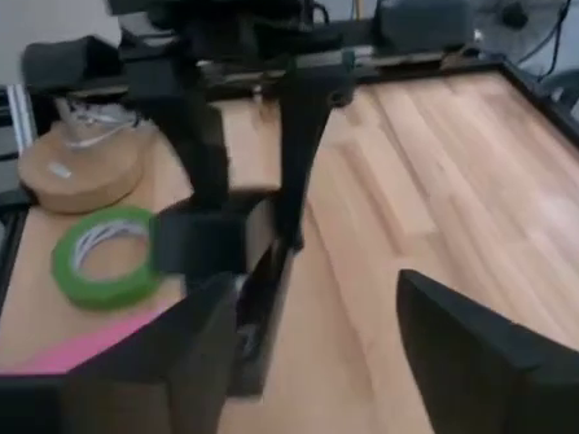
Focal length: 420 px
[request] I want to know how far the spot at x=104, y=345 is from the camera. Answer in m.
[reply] Its depth is about 0.322 m.
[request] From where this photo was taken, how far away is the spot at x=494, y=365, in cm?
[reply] Its depth is about 6.7 cm.
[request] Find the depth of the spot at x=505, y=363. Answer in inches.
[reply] 2.5 in from the camera.
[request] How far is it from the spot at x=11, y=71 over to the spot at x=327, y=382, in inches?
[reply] Straight line: 15.1 in.
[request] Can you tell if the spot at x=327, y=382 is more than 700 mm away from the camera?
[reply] No
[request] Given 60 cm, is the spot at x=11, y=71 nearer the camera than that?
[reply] Yes
